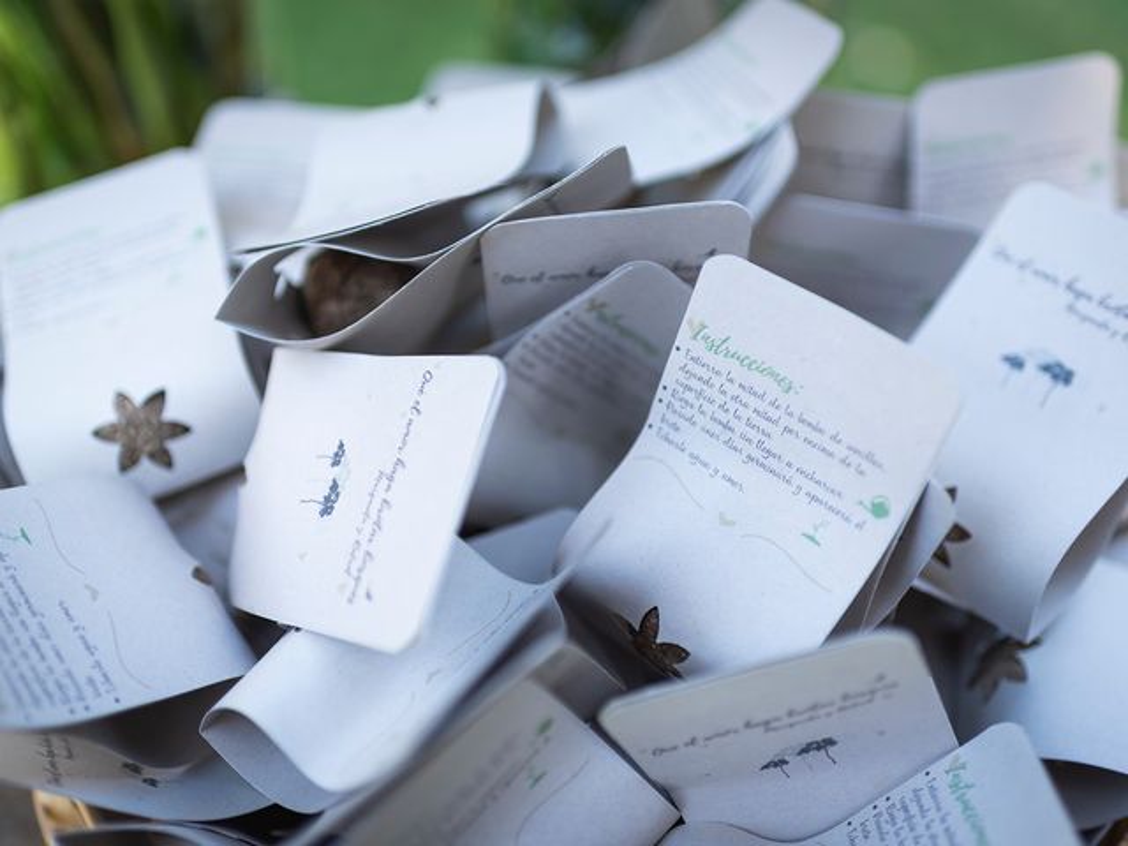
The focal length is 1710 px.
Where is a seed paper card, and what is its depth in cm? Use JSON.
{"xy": [758, 474], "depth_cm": 39.4}
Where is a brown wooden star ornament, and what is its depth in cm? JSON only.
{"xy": [141, 430], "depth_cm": 44.8}
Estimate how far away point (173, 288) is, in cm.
46.3
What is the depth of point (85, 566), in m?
0.405
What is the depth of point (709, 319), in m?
0.396
